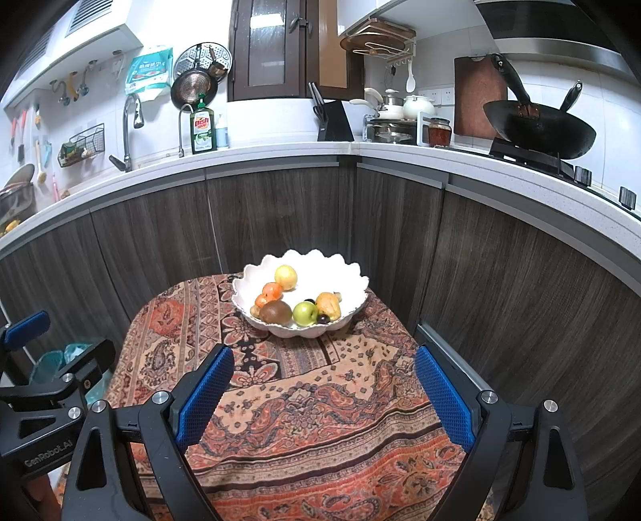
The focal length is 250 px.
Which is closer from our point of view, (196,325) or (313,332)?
(313,332)

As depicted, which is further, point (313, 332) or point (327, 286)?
point (327, 286)

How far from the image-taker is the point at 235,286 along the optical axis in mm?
506

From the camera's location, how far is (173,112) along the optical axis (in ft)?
2.663

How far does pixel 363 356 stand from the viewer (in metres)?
0.418

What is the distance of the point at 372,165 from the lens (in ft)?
2.021

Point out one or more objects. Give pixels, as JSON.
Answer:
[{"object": "wok", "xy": [539, 128]}]

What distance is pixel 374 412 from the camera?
316 mm

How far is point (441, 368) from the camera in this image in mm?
85

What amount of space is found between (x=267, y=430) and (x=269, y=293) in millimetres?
304

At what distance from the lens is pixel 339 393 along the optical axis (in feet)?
1.166

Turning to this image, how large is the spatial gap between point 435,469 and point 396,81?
1.479m

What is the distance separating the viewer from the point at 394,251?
2.010 ft

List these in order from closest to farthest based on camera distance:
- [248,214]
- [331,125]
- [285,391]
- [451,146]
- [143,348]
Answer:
1. [285,391]
2. [143,348]
3. [248,214]
4. [451,146]
5. [331,125]

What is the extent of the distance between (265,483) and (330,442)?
107 millimetres

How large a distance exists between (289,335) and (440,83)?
4.025ft

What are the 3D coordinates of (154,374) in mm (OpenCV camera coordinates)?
(-315, 181, 356)

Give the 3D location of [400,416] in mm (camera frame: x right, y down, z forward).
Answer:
(107, 196, 295)
